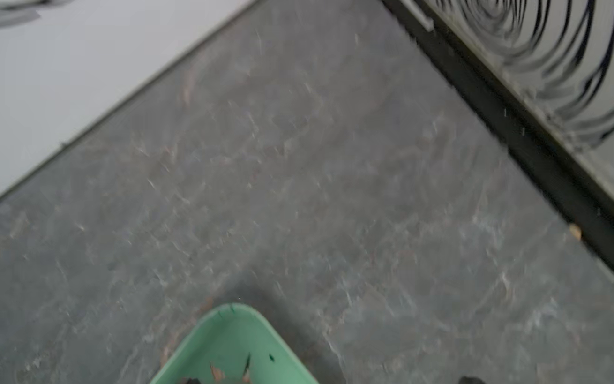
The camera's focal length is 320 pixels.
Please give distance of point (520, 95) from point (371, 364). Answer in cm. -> ~26.5 centimeters
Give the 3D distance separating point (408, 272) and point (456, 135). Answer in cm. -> 11.5 centimeters
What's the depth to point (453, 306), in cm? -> It's 21.7 centimeters away.
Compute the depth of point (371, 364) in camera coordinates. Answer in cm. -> It's roughly 22.3 centimeters from the lens.
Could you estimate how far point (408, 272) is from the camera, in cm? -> 23.5 centimeters or so.
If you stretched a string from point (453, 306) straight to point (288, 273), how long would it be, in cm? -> About 13.3 centimeters.
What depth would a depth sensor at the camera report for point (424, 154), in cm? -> Estimated at 26.2 centimeters.
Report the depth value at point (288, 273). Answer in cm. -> 26.8 centimeters.
